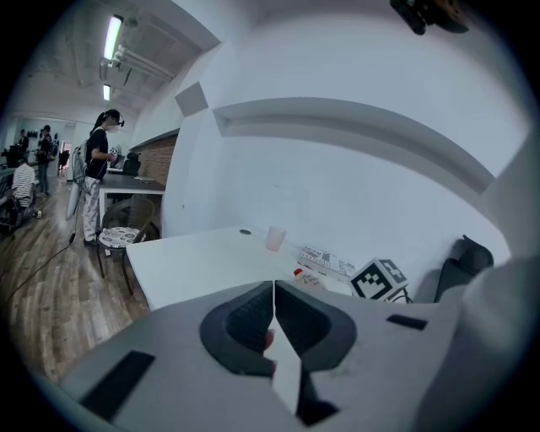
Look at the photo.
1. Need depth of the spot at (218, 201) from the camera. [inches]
about 35.7 inches
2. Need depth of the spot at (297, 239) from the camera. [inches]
about 26.5 inches
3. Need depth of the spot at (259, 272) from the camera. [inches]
about 15.1 inches
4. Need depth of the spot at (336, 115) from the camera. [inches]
about 19.3 inches
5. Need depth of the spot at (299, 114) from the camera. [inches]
about 23.1 inches
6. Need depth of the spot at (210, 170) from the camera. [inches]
about 35.0 inches
